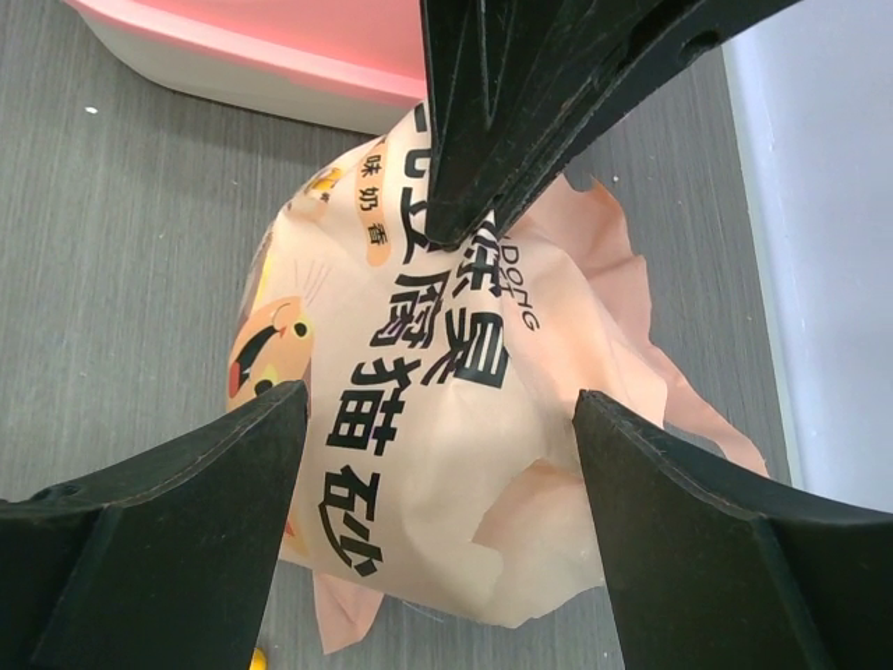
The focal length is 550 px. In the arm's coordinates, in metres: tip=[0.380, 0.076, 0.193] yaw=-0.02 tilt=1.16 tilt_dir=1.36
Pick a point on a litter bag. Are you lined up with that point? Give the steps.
Litter bag: pixel (444, 363)
Going straight down, the gripper lands at: (438, 400)
Error right in the image ≈ -0.004 m
Error up in the image ≈ 0.008 m
Image right, in the arm's axes = (cos(yaw), sin(yaw)) = (cos(-0.02), sin(-0.02)) = (1.000, -0.020)
Image up, in the arm's axes = (-sin(yaw), cos(yaw)) = (0.020, 1.000)
Move = error right · image right + error up · image up = -0.004 · (1.000, -0.020) + 0.008 · (0.020, 1.000) = (-0.004, 0.008) m
Goal = tip + move = (0.380, 0.076) + (-0.004, 0.008) = (0.376, 0.084) m
Distance to move = √((-0.004)² + 0.008²) = 0.009 m
Lined up (within 0.02 m)? 0.009 < 0.02, so yes
